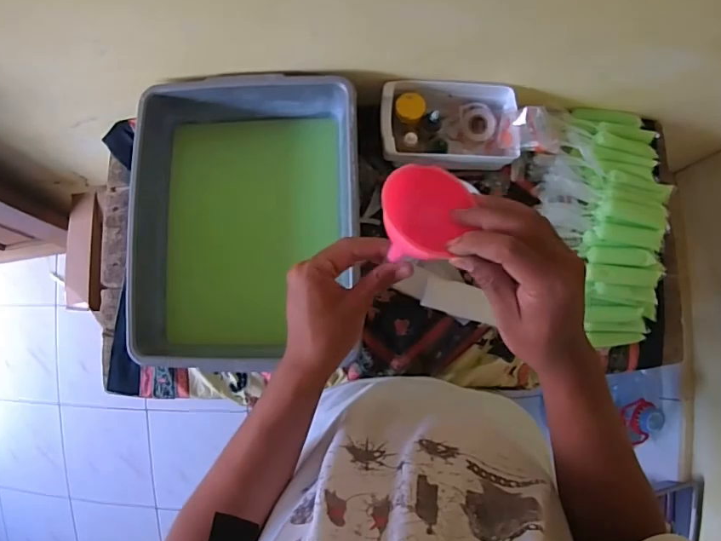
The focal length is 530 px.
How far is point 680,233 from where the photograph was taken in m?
1.260

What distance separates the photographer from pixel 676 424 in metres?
1.137

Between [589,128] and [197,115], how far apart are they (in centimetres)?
63.7

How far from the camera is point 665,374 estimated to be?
1.219 metres

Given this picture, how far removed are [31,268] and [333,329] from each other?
1.459 meters

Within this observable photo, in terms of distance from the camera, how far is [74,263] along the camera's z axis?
45.01 inches

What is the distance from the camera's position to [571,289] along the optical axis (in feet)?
1.181

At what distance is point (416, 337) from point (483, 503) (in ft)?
1.369

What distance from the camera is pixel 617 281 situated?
2.398 feet

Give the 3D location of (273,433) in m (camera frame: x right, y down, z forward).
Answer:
(-0.073, 0.136, 0.420)

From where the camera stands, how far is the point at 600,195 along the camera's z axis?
734mm

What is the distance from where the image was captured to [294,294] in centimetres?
44.2

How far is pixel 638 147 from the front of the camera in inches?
30.94

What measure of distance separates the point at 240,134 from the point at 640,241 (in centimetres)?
66.4

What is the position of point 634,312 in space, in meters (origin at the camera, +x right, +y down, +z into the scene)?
(0.436, 0.069, 0.753)

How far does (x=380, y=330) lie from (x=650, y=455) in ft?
3.208

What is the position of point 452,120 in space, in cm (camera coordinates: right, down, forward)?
(14.6, -23.8, 80.0)
